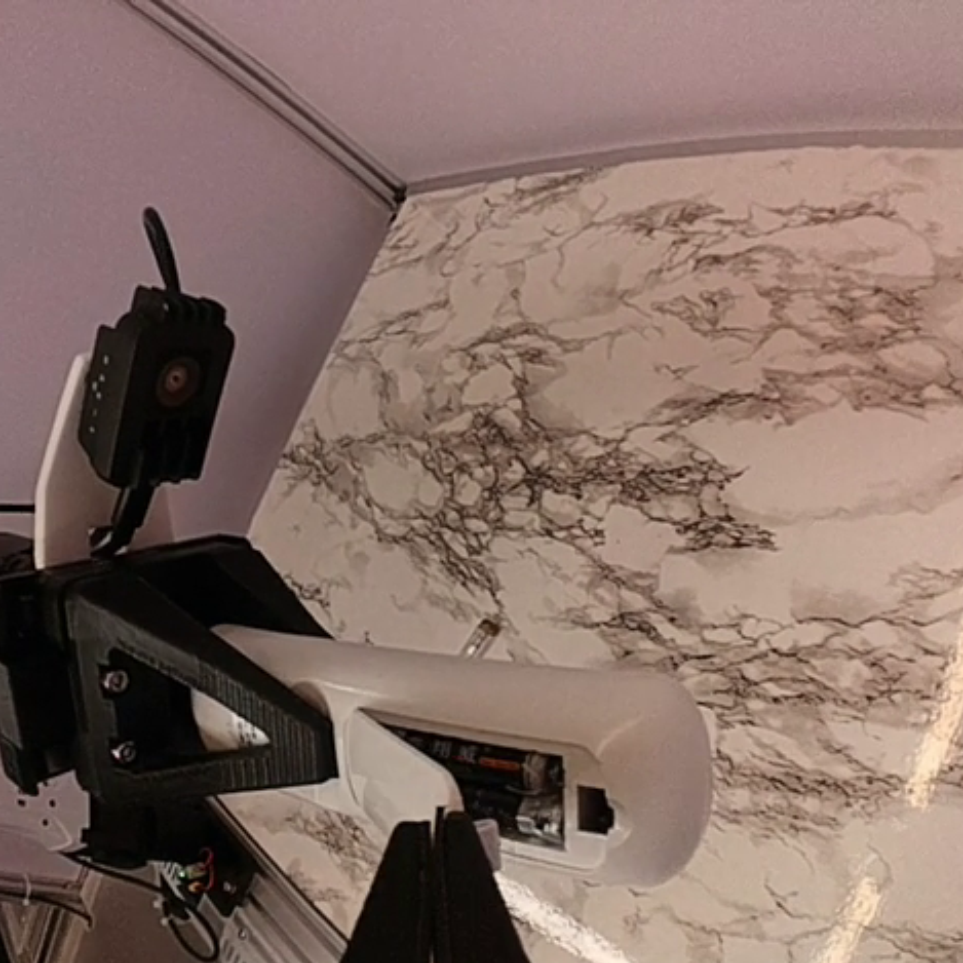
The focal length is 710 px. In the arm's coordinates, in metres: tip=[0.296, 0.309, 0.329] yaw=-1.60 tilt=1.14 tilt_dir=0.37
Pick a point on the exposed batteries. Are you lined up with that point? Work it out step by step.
Exposed batteries: pixel (483, 783)
Going straight down, the gripper lands at: (561, 840)
Error right in the picture ≈ -0.013 m
Error up in the picture ≈ 0.013 m
Picture right, in the arm's axes = (cos(yaw), sin(yaw)) = (cos(-1.60), sin(-1.60)) = (-0.029, -1.000)
Picture up, in the arm's axes = (-sin(yaw), cos(yaw)) = (1.000, -0.029)
Move = error right × picture right + error up × picture up = -0.013 × (-0.029, -1.000) + 0.013 × (1.000, -0.029) = (0.013, 0.013) m
New position = tip + move = (0.296, 0.309) + (0.013, 0.013) = (0.309, 0.322) m
Distance to move = √(0.013² + 0.013²) = 0.018 m
Lined up (within 0.02 m)? 0.018 < 0.02, so yes
